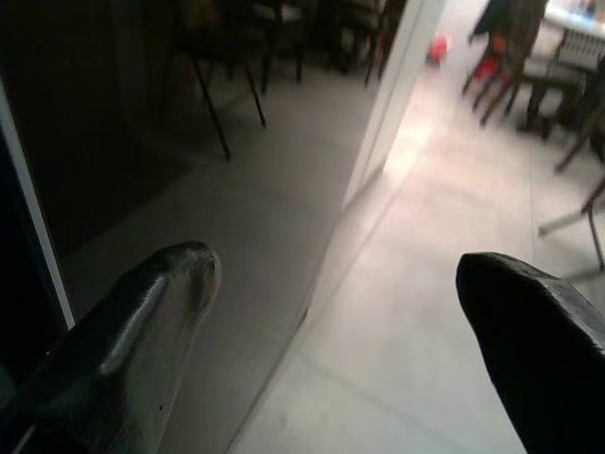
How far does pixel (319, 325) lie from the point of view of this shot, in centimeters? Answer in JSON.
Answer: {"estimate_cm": 97.0}
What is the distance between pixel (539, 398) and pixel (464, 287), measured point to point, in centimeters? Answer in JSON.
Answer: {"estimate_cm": 3.4}
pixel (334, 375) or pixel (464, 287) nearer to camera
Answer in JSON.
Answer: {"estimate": "pixel (464, 287)"}
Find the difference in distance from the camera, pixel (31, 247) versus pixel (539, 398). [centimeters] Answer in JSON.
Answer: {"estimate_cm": 4.6}
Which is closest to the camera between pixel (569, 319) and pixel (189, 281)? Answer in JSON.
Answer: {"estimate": "pixel (569, 319)"}
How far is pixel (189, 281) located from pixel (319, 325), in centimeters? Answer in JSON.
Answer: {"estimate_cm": 92.0}
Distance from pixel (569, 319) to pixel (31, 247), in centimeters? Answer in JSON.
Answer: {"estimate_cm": 13.7}
